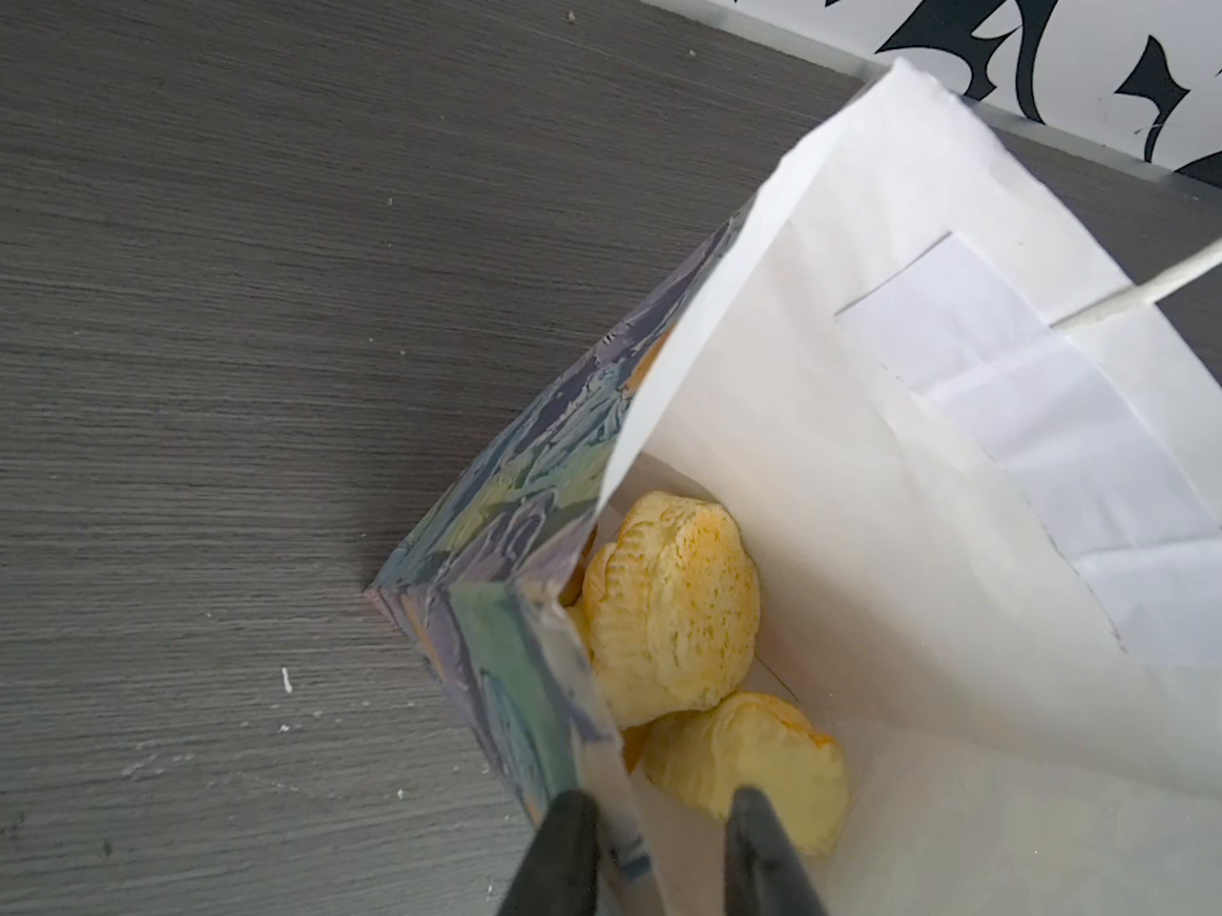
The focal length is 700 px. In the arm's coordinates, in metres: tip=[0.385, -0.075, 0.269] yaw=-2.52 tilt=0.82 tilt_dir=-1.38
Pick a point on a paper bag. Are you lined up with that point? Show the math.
Paper bag: at (1148, 881)
Spot straight below the gripper: (637, 839)
Error right in the image ≈ 0.165 m
Error up in the image ≈ -0.034 m
Image right, in the arm's axes = (cos(yaw), sin(yaw)) = (cos(-2.52), sin(-2.52)) = (-0.813, -0.582)
Image up, in the arm's axes = (-sin(yaw), cos(yaw)) = (0.582, -0.813)
Move = error right · image right + error up · image up = 0.165 · (-0.813, -0.582) + (-0.034) · (0.582, -0.813) = (-0.154, -0.068) m
New position = tip + move = (0.385, -0.075) + (-0.154, -0.068) = (0.231, -0.143) m
Distance to move = √((-0.154)² + (-0.068)²) = 0.168 m
Lined up (within 0.02 m)? 0.168 ≥ 0.02, so no
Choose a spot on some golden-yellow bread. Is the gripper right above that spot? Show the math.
Golden-yellow bread: at (736, 736)
Spot straight below the gripper: (637, 839)
Error right in the image ≈ 0.083 m
Error up in the image ≈ -0.003 m
Image right, in the arm's axes = (cos(yaw), sin(yaw)) = (cos(-2.52), sin(-2.52)) = (-0.813, -0.582)
Image up, in the arm's axes = (-sin(yaw), cos(yaw)) = (0.582, -0.813)
Move = error right · image right + error up · image up = 0.083 · (-0.813, -0.582) + (-0.003) · (0.582, -0.813) = (-0.069, -0.046) m
New position = tip + move = (0.385, -0.075) + (-0.069, -0.046) = (0.316, -0.121) m
Distance to move = √((-0.069)² + (-0.046)²) = 0.083 m
Lined up (within 0.02 m)? 0.083 ≥ 0.02, so no
